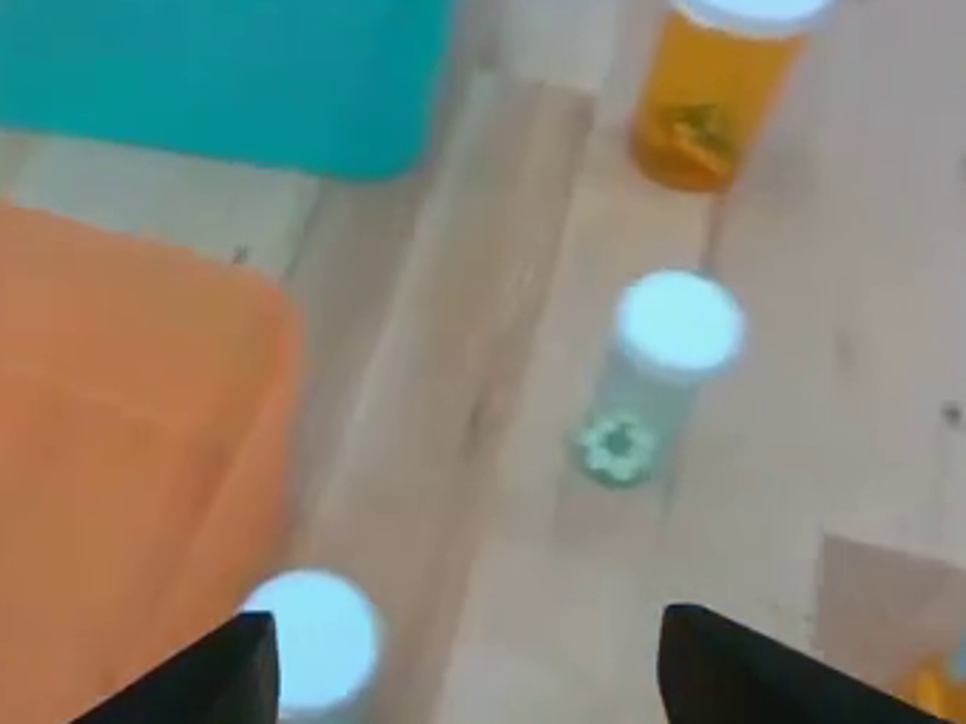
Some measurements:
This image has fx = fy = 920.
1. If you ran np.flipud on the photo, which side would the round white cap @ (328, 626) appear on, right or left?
Left.
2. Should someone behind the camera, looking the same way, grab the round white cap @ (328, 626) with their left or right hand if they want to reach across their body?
Right.
